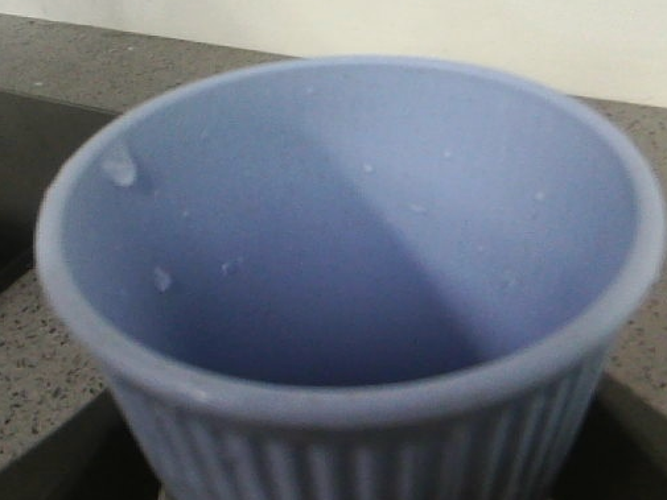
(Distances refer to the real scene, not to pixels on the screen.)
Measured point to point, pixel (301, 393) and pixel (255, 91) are 7.3 cm apart.
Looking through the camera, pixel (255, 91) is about 12.0 cm away.
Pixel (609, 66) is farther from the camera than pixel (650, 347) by 10.9 cm.
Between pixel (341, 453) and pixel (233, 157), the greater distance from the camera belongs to pixel (233, 157).
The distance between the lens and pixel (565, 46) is 32.1 cm.
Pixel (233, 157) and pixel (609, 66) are 26.3 cm apart.
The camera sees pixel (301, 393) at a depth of 6.2 cm.
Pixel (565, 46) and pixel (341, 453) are 30.9 cm apart.
